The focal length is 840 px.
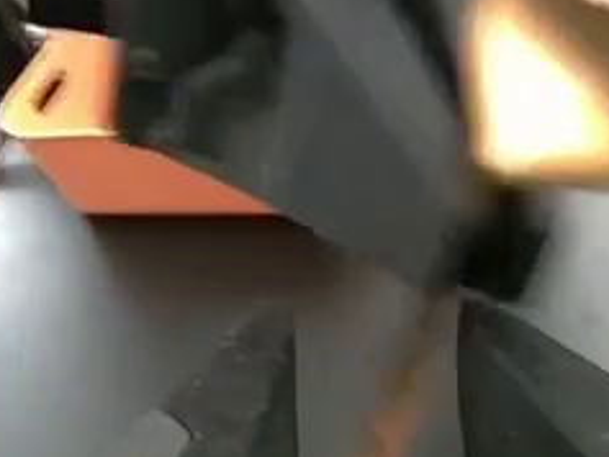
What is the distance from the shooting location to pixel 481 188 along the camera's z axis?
3.94 inches

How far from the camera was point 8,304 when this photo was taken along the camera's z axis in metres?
0.508

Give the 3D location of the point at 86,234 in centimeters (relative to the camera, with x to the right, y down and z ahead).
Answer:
(-14.2, 0.4, 54.3)

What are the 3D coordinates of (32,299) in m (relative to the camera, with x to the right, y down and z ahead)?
(-0.166, 0.043, 0.508)

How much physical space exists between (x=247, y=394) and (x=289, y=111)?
0.054 m

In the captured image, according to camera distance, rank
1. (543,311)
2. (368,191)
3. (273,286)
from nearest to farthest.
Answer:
(368,191)
(543,311)
(273,286)

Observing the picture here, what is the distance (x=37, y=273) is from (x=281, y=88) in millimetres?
433

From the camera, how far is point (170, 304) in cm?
47.7

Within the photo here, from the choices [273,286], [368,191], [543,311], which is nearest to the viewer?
[368,191]

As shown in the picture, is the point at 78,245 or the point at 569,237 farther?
the point at 78,245

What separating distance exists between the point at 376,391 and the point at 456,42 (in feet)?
1.010

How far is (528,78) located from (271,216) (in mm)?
422

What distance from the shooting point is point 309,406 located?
0.405m

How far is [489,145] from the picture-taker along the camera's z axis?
0.099m

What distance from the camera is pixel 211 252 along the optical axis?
503 millimetres

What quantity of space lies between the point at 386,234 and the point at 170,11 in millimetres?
51

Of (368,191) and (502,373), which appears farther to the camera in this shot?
(368,191)

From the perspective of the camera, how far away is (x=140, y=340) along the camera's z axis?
461 millimetres

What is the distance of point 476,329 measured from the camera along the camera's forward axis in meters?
0.099

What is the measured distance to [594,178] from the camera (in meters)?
0.091

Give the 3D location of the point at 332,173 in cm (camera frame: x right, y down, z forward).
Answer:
(0.4, -0.8, 11.8)

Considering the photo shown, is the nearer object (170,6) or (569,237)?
(170,6)
